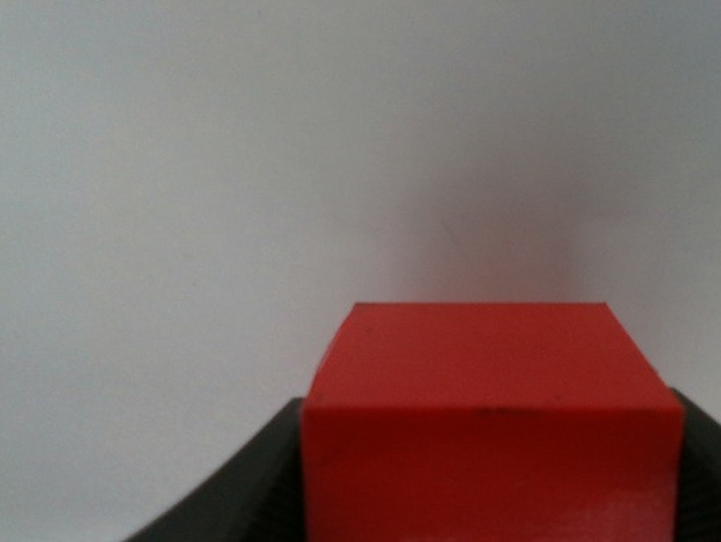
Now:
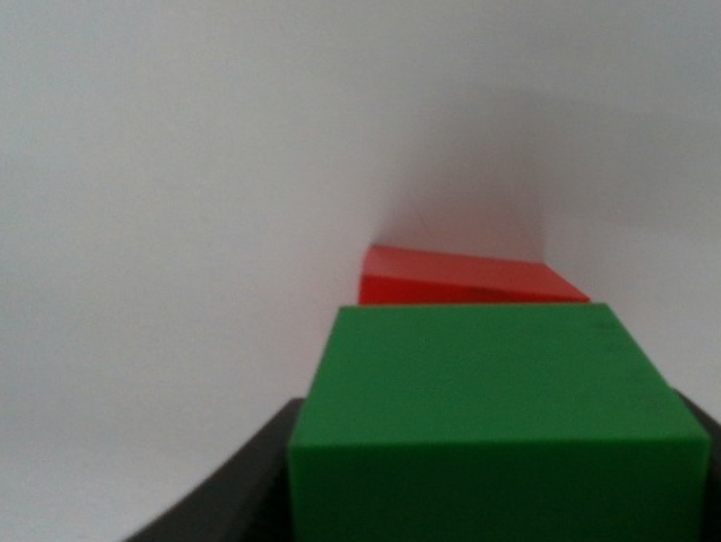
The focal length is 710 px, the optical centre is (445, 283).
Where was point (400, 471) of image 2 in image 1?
moved
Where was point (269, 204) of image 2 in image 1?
[250, 216]
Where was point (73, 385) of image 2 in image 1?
[35, 455]
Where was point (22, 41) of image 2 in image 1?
out of view
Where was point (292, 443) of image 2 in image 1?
on the gripper
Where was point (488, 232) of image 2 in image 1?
[537, 231]
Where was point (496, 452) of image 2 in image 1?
moved
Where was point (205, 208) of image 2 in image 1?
[169, 229]
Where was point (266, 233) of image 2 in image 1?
[250, 255]
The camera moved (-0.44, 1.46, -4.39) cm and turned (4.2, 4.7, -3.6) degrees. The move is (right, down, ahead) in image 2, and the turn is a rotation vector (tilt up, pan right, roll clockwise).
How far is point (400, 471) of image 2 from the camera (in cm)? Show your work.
Same point in image 1: it moved, so can't triangulate
Estimated depth ≈ 9.0 cm
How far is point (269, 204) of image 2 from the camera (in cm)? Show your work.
Same point in image 1: (250, 216)
Lens distortion: small
Corrected for the turn = (250, 216) rotated by (-4.2, -4.7, 3.6) degrees = (190, 253)
Disparity in x = 190 - 269 = -79 px
Pixels from centre = 190 - 445 = -255 px
Depth = (focal length × move right - pixels from centre × move ahead) / disparity = (710 × (-0.44) - (-255) × (-4.39)) / (-79) = (-312.4 - 1119.45) / (-79) = -1431.85 / (-79) = 18.1 cm
